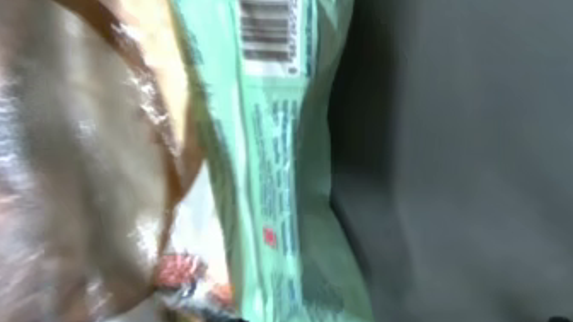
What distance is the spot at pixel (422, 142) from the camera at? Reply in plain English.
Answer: Maybe 18 centimetres.
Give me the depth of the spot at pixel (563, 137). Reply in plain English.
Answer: Approximately 17 centimetres.
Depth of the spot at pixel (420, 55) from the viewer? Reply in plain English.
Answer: The depth is 17 centimetres.
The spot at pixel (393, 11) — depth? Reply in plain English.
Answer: The camera is 17 centimetres from the spot at pixel (393, 11).
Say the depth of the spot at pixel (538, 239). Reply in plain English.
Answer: It's 18 centimetres away.
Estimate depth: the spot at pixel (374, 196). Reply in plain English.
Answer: About 19 centimetres from the camera.
